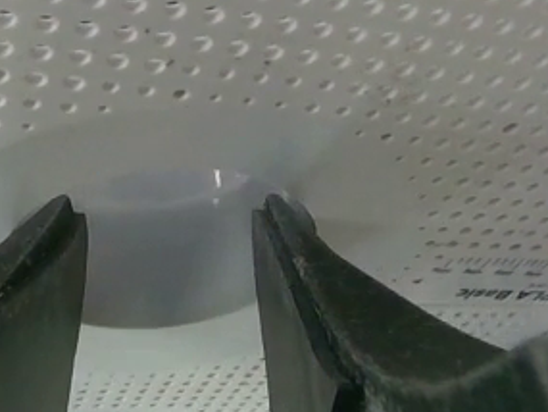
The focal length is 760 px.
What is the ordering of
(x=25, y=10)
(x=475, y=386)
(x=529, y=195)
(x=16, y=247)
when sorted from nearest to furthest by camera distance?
(x=475, y=386), (x=25, y=10), (x=16, y=247), (x=529, y=195)

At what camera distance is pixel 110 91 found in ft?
0.340

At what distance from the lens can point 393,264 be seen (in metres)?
0.149

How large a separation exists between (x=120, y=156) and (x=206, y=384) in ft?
0.264

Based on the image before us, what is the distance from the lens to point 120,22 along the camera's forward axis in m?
0.094

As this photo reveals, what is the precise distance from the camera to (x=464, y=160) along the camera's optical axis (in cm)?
12.7

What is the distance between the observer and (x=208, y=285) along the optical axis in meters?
0.147

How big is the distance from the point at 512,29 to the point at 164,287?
0.078m

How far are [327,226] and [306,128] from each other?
0.026 metres

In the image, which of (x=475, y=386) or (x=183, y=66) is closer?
(x=475, y=386)

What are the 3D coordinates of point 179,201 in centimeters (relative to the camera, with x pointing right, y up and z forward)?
(-1.6, 0.1, 12.6)

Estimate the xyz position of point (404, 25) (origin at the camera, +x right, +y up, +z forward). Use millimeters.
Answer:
(18, 24, 103)

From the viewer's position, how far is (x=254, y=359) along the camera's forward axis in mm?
174

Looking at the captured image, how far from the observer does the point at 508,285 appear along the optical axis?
0.522 feet

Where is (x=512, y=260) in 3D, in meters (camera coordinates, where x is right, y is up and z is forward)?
(0.045, -0.010, 0.152)

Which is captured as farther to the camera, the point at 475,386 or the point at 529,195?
the point at 529,195

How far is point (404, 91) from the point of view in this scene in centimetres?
11.3

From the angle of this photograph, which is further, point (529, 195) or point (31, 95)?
point (529, 195)

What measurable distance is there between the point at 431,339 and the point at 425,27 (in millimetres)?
44

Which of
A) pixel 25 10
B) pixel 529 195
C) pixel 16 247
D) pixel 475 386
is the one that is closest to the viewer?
pixel 475 386

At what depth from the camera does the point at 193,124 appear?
11.2 centimetres

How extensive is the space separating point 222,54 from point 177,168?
0.080ft

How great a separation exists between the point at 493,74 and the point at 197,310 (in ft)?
0.243
